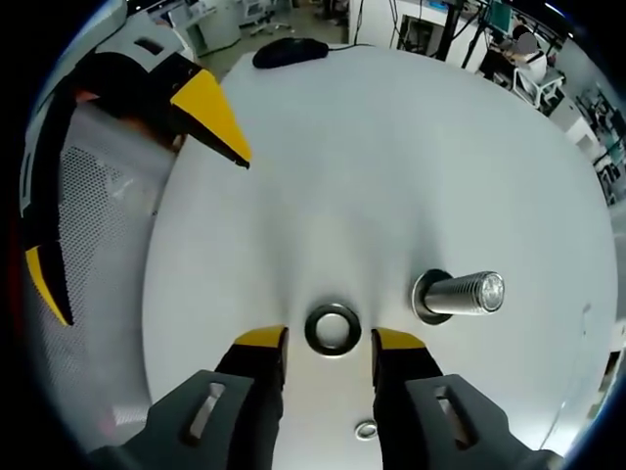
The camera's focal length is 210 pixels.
**Question:** The large upright bolt at pixel (460, 294) is how far from the camera?
**Answer:** I'd say 0.08 m.

**Question:** Estimate depth: the white counter at pixel (391, 146).
**Answer:** 0.16 m or so.

**Question:** Which is closest to the camera between point (406, 299) and point (325, 199)?
**Answer:** Point (406, 299) is in front.

**Question:** How far from the camera would you say point (304, 305) is?
**Answer:** It's 0.13 m away.

**Question:** Depth-wise, which is further back, point (365, 338) or point (424, 174)?
**Answer:** Point (424, 174) is farther.

**Question:** Range to point (437, 267)?
**Answer:** That's 0.13 m.

**Question:** For this image, determine the depth of point (195, 341).
**Answer:** That's 0.12 m.

